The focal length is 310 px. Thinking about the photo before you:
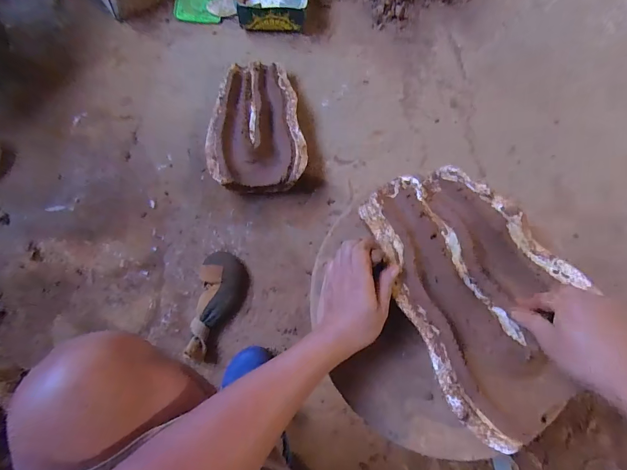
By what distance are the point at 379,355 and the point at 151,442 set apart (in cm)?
28.6

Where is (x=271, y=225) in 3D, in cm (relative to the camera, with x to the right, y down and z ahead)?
(-10.1, -2.3, 74.9)

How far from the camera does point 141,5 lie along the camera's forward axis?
856mm

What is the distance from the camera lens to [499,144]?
83.5 centimetres

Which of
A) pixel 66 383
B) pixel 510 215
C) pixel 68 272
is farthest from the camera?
pixel 68 272

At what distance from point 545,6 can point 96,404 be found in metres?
1.369

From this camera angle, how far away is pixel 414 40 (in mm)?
896

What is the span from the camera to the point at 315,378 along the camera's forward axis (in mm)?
359

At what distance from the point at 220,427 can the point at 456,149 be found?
2.689 feet

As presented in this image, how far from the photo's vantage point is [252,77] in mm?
791

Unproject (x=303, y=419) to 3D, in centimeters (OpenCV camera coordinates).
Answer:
(-2.1, 38.8, 66.1)

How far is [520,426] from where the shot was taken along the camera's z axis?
0.382 metres

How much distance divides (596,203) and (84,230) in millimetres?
1292

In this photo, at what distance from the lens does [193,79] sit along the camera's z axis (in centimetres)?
83.7

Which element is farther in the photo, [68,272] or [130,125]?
[130,125]

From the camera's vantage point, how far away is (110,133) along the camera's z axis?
30.74 inches

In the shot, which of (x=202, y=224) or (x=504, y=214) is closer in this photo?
(x=504, y=214)

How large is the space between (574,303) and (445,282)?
0.440 feet

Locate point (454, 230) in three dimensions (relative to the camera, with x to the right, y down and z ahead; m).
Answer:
(0.190, -0.005, 0.423)

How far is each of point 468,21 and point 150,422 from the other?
3.833ft

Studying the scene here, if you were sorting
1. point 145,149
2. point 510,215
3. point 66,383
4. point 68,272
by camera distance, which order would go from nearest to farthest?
point 66,383, point 510,215, point 68,272, point 145,149

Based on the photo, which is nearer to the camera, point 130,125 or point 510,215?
point 510,215

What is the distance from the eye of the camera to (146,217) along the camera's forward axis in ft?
2.435
